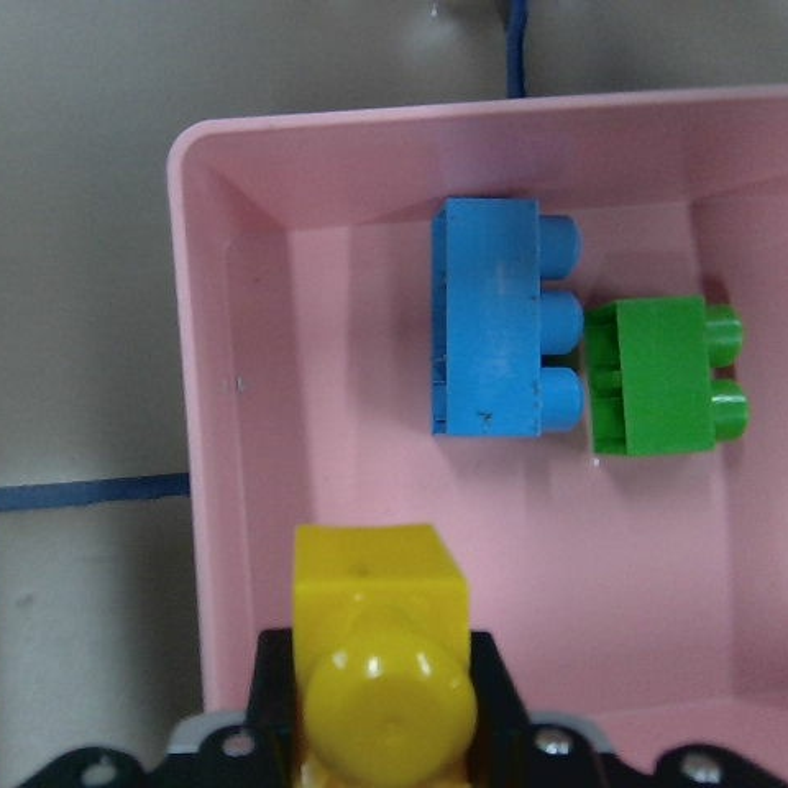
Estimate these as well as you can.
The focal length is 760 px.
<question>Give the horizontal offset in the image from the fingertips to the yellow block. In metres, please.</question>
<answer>Left: 0.003 metres</answer>
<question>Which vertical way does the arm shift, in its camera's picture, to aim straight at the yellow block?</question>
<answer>Up</answer>
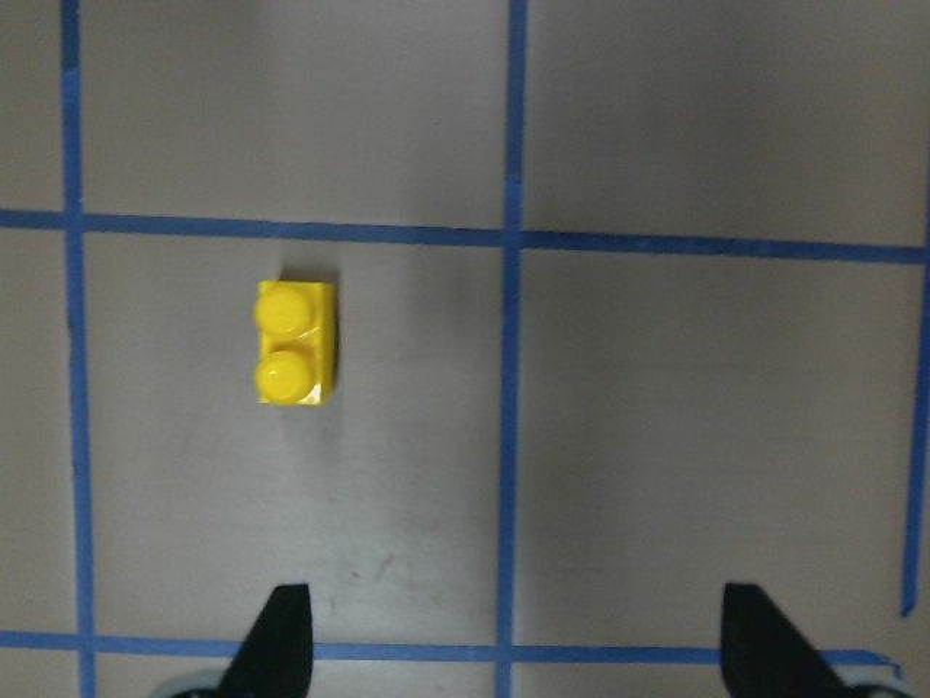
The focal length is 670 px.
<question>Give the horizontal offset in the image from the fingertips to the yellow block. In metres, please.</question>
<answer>Left: 0.097 metres</answer>
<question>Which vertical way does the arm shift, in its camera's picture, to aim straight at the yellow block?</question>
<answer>Up</answer>
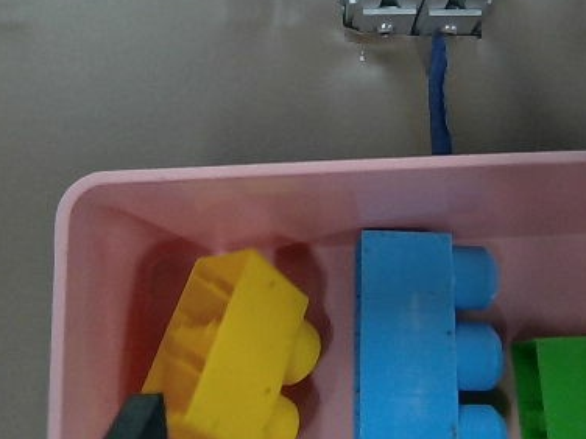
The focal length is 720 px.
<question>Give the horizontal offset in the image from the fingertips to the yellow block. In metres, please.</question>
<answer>Left: 0.049 metres</answer>
